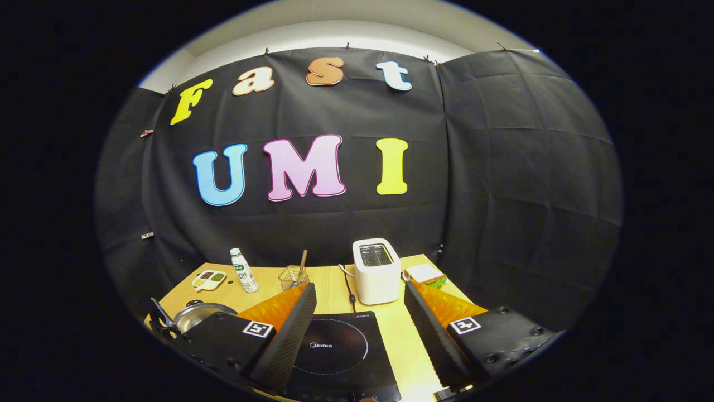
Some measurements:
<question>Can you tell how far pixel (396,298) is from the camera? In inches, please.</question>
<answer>18.7 in</answer>
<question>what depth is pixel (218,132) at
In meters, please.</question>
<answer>0.626 m</answer>
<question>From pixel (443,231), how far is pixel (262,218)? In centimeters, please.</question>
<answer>104.3 cm</answer>
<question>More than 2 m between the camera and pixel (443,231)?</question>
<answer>Nope</answer>
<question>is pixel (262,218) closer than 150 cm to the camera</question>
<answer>Yep</answer>
